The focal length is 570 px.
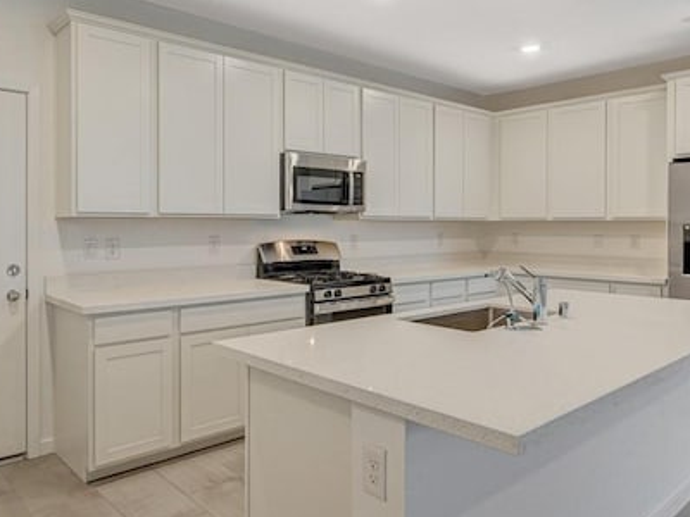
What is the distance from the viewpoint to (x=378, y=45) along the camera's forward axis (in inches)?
174

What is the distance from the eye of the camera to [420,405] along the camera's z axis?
1.31 m

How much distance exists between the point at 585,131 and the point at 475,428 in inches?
176

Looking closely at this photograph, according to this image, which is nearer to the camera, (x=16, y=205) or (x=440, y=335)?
(x=440, y=335)

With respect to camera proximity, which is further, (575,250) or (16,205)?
(575,250)

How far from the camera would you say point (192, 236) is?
3800 mm

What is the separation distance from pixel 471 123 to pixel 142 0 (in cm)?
320

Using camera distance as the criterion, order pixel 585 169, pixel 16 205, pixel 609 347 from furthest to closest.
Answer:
pixel 585 169 → pixel 16 205 → pixel 609 347

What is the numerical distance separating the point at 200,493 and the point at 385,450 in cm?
168

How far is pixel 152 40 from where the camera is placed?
3226 mm

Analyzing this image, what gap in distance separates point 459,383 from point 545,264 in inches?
176

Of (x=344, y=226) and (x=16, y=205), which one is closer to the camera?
(x=16, y=205)

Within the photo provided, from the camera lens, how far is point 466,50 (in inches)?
178

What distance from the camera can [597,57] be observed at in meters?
4.68

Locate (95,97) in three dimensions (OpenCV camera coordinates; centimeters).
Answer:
(-136, -88, 304)

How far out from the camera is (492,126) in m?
5.70

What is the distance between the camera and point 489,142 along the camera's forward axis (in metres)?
5.67

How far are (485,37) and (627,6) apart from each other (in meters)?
0.96

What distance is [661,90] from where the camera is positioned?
452 cm

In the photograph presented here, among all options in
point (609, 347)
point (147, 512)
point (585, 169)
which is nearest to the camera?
point (609, 347)

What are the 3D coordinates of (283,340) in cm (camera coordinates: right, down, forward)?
(-22, 28, 201)

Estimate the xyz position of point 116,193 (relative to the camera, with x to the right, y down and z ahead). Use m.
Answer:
(-1.29, -0.37, 3.16)

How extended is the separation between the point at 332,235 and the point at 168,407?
2.05 m
